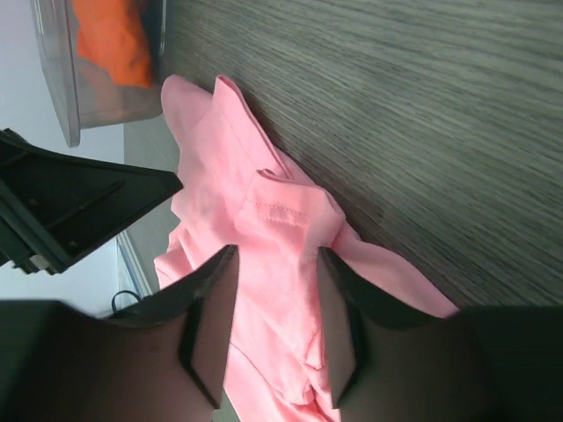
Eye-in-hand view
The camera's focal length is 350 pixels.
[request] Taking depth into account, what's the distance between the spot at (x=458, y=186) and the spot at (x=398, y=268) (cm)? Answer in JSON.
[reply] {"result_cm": 3.8}
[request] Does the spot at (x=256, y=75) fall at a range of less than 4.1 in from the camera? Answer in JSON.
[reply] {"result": false}
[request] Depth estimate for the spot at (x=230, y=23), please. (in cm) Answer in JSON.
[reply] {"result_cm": 22.0}
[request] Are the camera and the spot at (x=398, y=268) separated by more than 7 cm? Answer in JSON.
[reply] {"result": true}
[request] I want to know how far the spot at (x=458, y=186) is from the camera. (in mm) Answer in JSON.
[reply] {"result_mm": 115}
